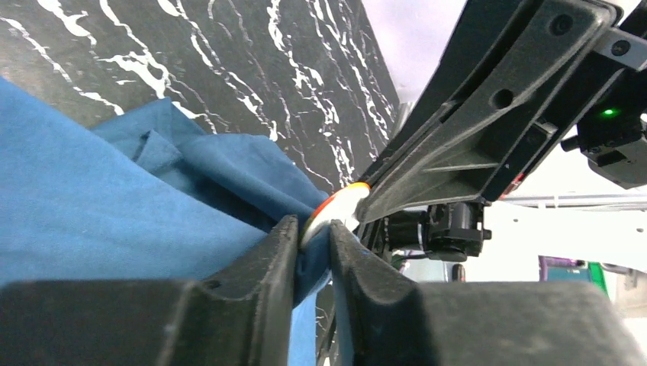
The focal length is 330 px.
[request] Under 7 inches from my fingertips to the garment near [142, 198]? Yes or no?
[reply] yes
